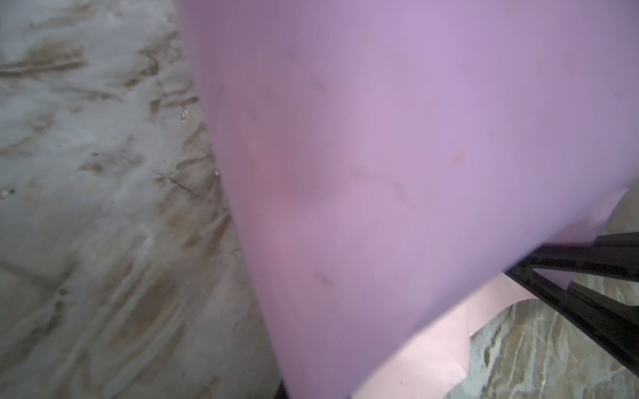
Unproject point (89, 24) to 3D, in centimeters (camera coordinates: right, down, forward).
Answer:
(-9.5, -7.4, 9.5)

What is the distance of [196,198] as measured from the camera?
9.6cm

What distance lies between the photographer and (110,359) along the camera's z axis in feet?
0.262

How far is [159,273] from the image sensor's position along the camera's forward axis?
8.8 cm

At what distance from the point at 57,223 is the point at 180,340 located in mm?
60

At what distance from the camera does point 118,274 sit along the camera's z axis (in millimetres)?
84

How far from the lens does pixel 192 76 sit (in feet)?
0.342

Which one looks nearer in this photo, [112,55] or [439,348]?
[112,55]

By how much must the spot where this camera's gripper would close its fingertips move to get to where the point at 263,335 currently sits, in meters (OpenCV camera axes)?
(-0.021, -0.001, 0.002)

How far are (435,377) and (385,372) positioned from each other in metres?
0.030

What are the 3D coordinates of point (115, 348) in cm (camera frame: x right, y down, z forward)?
(-7.2, 4.6, 8.1)

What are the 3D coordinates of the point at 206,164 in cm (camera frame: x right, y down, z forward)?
(-4.9, -2.0, 10.0)

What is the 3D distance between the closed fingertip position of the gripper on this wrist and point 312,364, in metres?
0.024

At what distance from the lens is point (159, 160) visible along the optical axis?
94 mm

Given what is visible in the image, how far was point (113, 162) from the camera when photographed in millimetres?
89

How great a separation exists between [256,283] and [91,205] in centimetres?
6.9

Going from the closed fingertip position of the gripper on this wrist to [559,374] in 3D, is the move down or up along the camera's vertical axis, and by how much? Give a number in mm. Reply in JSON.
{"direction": "down", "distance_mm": 48}

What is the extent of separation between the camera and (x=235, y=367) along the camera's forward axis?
9.1 cm

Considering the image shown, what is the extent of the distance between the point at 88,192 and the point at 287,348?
0.099 metres

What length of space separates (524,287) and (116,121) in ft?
0.735

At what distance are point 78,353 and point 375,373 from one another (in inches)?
4.67

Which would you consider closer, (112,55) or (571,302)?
(112,55)

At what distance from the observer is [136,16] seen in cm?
10.1

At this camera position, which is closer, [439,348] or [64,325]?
[64,325]

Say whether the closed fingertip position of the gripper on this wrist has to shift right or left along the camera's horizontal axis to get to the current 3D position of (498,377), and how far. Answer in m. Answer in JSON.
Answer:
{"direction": "right", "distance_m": 0.108}
